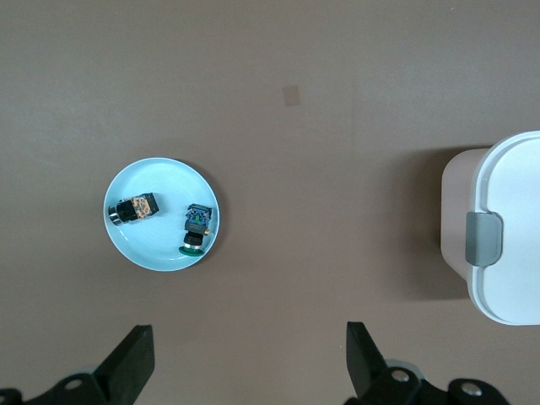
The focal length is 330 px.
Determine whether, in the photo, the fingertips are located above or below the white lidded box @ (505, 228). The fingertips appear below the white lidded box @ (505, 228) in the photo.
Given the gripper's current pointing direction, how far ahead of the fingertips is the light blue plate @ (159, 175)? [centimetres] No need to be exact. Estimated 37 cm.
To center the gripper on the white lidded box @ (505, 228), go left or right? Should be right.
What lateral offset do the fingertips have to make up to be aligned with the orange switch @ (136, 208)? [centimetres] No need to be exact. Something like 20 cm left.
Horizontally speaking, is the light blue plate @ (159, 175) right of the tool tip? No
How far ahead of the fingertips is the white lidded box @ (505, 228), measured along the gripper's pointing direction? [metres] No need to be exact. 0.21 m in the pointing direction.
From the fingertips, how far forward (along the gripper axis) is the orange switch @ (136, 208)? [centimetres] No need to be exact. Close to 34 cm.
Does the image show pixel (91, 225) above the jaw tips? Yes.
